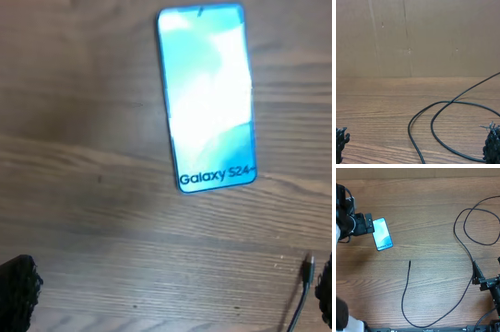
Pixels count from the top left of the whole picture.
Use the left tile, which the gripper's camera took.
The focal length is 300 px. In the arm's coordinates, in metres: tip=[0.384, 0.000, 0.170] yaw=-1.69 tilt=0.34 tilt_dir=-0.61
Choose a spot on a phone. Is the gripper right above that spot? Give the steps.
Phone: pixel (206, 97)
Going straight down, the gripper lands at: (150, 172)
Offset right in the image ~ 0.048 m
Offset up in the image ~ 0.067 m
Image right, in the arm's axes = (cos(yaw), sin(yaw)) = (cos(-1.69), sin(-1.69)) = (-0.119, -0.993)
Image up, in the arm's axes = (-sin(yaw), cos(yaw)) = (0.993, -0.119)
Move = offset right * image right + offset up * image up = 0.048 * (-0.119, -0.993) + 0.067 * (0.993, -0.119) = (0.061, -0.056) m
Target = tip + move = (0.384, 0.000) + (0.061, -0.056) = (0.445, -0.056) m
Distance to move = sqrt(0.061**2 + (-0.056)**2) = 0.083 m
Lined up (within 0.02 m)? 0.083 >= 0.02, so no
